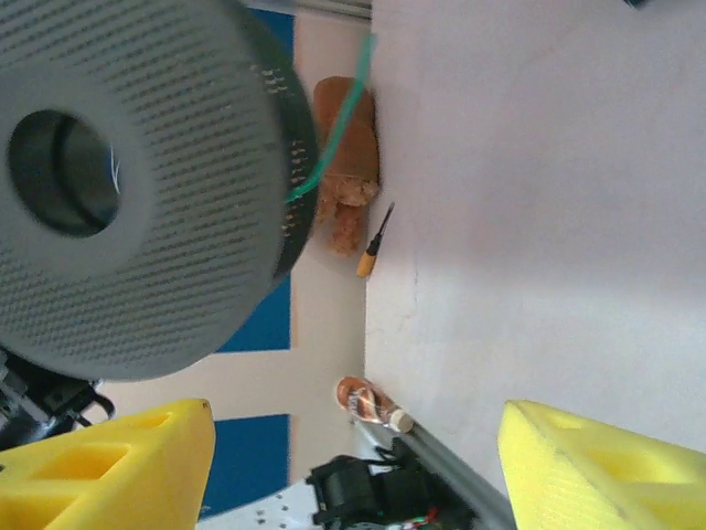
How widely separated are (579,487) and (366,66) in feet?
2.798

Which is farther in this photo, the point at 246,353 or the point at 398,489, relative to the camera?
the point at 246,353

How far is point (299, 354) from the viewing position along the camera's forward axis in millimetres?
823

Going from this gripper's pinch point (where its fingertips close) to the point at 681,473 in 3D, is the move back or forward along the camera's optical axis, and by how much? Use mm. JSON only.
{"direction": "back", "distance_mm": 31}

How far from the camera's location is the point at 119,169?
17.2 centimetres

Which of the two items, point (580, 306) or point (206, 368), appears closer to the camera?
point (580, 306)

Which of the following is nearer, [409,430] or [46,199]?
[46,199]

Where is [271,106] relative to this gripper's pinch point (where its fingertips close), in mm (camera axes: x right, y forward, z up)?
(-30, 63, 91)

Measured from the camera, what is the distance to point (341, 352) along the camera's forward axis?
2.785ft

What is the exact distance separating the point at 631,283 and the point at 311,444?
2.289 feet

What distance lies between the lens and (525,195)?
1.291 feet

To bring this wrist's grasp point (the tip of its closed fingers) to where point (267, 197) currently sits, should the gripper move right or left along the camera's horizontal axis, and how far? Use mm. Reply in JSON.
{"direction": "left", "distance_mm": 33}

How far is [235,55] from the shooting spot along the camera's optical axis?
15.3 centimetres

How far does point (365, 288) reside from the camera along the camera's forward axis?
856 millimetres

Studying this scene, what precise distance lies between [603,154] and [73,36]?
1.075 feet

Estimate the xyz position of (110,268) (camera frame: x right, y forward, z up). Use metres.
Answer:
(-0.104, 0.187, -0.002)

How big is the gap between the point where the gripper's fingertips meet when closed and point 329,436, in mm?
819

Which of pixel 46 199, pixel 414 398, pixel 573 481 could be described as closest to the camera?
pixel 573 481

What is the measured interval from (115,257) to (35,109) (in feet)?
0.213

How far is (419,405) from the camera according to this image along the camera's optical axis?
0.592 metres

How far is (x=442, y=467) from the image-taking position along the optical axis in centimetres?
52.8

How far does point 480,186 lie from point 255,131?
0.349m

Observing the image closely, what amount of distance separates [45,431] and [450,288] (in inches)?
15.96

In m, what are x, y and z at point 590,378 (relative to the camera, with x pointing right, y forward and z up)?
(0.181, 0.325, -0.085)

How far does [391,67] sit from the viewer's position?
0.692m

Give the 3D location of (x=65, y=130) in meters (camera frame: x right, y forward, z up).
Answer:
(-0.120, 0.181, 0.057)

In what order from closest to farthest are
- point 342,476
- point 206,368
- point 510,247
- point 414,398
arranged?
1. point 510,247
2. point 342,476
3. point 414,398
4. point 206,368
